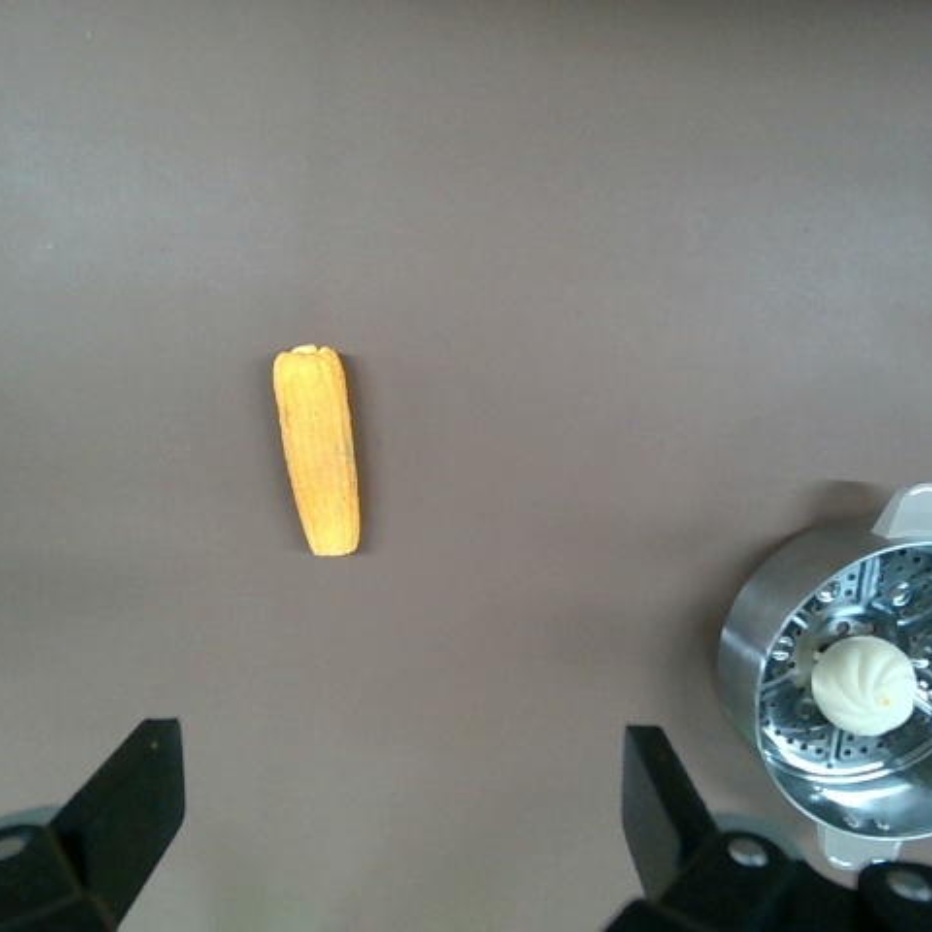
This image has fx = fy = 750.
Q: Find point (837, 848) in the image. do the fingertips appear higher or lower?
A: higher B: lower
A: A
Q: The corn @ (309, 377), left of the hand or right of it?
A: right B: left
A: B
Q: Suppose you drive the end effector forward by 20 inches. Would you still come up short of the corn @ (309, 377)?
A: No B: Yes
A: A
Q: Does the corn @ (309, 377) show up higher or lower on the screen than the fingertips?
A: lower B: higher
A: B
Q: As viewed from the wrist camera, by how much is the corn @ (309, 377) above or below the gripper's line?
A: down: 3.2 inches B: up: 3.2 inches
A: B
